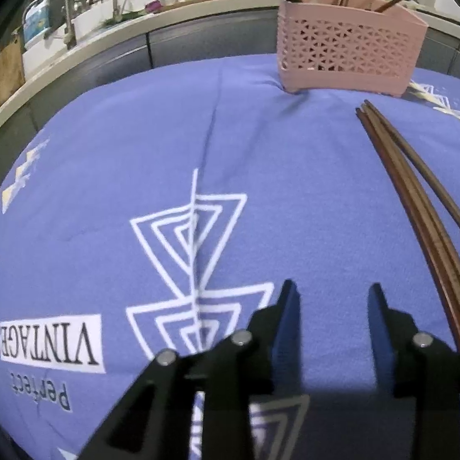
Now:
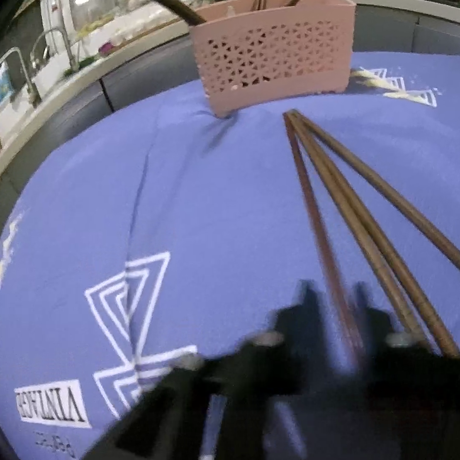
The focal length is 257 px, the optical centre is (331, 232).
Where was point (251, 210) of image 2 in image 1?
[331, 175]
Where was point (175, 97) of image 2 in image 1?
[236, 65]
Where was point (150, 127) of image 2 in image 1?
[213, 85]
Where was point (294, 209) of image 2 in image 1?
[369, 182]
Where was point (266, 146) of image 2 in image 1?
[339, 126]
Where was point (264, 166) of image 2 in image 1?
[340, 142]
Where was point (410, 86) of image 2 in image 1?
[453, 106]
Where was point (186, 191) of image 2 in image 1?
[263, 146]
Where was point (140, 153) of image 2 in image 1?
[205, 104]
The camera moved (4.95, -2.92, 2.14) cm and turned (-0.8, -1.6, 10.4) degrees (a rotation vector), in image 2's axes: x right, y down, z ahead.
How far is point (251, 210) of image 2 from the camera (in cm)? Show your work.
In image 1: (331, 175)
Lens distortion: small
Without the rotation = (331, 175) rotated by (0.8, 1.6, -10.4) degrees = (328, 172)
Parallax in x = 328 - 251 = 77 px
Pixels from centre = 328 - 331 = -3 px
Depth = (focal length · move right - pixels from centre · move ahead) / parallax = (257 · 4.95 - (-3) · 2.14) / 77 = (1272.15 - (-6.42)) / 77 = 1278.57 / 77 = 16.6 cm
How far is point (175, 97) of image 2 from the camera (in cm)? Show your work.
In image 1: (236, 65)
Lens distortion: too large to triangulate
Depth by eye ≈ 27.8 cm
